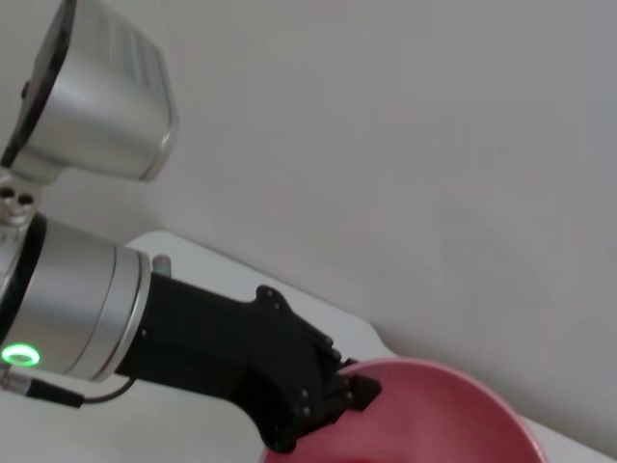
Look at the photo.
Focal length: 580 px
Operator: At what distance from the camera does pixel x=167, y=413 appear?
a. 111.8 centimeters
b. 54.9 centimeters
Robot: b
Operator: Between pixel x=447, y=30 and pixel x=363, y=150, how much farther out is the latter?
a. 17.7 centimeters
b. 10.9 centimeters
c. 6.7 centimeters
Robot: b
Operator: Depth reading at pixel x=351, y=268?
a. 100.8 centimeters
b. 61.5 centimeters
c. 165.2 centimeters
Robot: b
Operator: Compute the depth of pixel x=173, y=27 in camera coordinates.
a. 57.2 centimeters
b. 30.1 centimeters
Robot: a
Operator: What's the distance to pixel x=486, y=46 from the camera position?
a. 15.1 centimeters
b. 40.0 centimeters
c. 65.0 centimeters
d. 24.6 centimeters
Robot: b
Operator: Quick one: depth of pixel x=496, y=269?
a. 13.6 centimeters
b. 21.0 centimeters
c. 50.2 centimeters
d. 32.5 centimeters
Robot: c
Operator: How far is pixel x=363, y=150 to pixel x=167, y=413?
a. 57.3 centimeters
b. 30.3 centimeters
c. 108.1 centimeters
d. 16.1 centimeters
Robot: b
